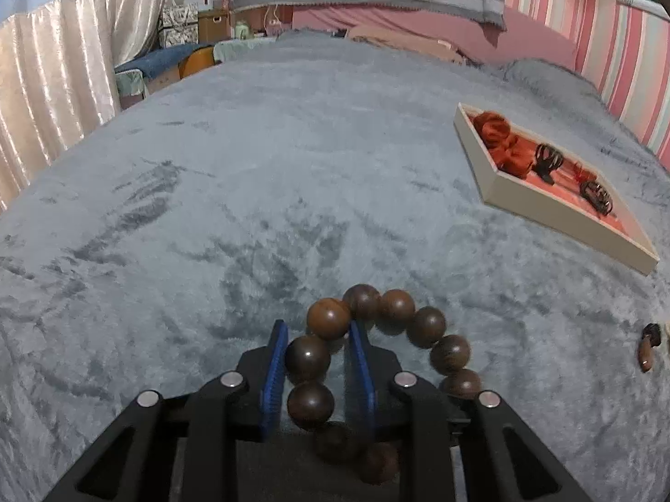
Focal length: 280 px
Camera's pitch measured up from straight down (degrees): 42
